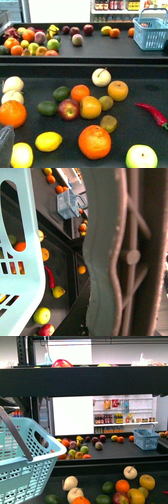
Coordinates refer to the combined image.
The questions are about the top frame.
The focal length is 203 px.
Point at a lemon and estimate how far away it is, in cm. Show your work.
Pixel: (48, 141)
Endpoints: (35, 141), (62, 141)
Size in the image = 62 - 35 = 27 px
Real size ~ 8.4 cm
Distance from the camera = focal length * real size / size in the image = 203 * 8.4 / 27 = 63.2 cm
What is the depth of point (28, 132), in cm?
70.9
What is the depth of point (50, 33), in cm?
180.5
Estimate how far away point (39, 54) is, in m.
1.344
